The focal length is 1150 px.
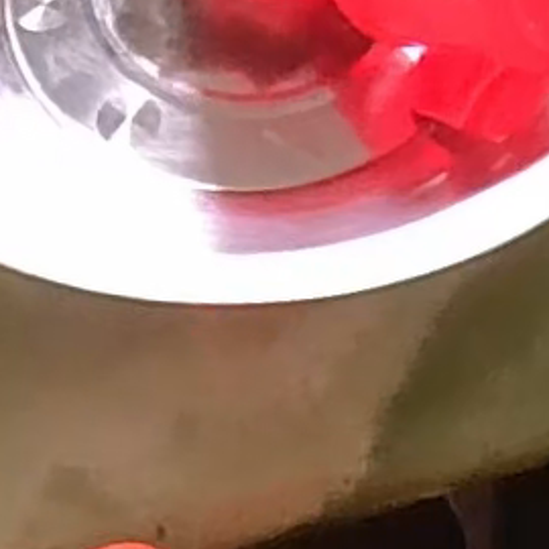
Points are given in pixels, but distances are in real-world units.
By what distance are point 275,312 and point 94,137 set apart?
79 millimetres

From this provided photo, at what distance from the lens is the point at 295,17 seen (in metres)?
0.384

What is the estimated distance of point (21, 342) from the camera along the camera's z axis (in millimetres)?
339

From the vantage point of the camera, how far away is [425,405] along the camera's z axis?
1.093 ft

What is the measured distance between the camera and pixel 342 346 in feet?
1.114

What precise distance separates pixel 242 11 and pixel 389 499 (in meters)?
0.168

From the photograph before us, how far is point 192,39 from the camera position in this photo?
1.249 feet

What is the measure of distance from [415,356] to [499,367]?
25 mm

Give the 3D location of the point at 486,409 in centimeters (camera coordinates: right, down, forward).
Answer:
(6.2, 3.9, 33.4)

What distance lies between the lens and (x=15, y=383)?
1.097 feet

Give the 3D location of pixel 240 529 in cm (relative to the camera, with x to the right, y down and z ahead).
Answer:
(-0.9, 7.2, 32.9)

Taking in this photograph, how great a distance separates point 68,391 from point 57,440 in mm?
14

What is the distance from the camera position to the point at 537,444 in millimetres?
334

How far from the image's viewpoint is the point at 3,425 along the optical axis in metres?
0.330

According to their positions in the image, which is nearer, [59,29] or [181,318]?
[181,318]

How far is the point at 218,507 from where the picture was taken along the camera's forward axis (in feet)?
1.077

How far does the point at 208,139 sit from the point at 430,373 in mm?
102

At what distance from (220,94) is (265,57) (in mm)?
21

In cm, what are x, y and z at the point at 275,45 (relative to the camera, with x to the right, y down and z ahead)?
(0.0, -7.6, 38.1)

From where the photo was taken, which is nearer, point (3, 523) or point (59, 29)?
point (3, 523)

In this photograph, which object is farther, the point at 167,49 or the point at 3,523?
the point at 167,49
